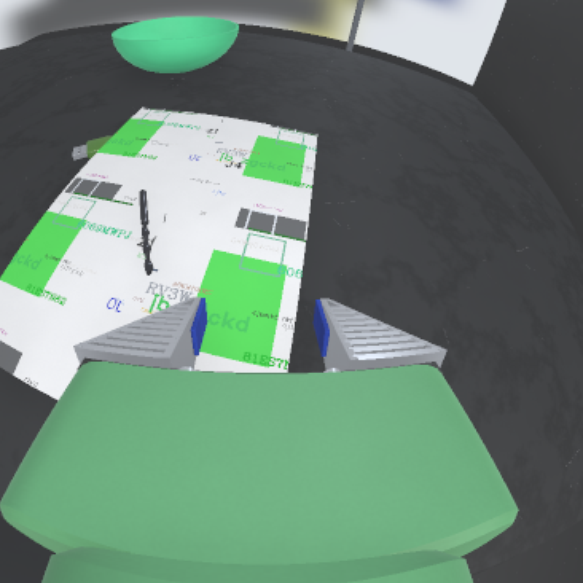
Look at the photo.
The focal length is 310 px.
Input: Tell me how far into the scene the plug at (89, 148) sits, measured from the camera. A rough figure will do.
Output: 17 centimetres
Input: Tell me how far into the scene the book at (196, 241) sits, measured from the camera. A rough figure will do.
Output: 14 centimetres
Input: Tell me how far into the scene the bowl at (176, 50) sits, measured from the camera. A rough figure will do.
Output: 22 centimetres
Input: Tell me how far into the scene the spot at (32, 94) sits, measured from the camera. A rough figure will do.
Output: 22 centimetres
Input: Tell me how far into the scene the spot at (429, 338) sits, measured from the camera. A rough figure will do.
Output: 16 centimetres
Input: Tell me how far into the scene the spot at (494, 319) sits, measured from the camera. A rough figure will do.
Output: 17 centimetres
